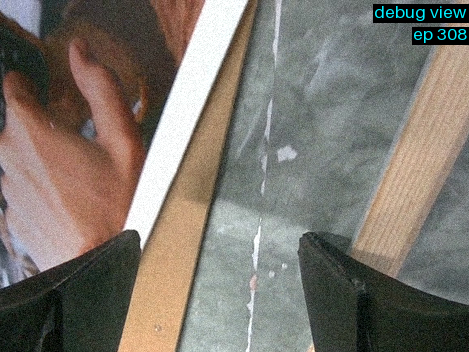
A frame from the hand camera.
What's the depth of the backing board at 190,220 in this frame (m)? 0.177
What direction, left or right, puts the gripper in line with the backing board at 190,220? left
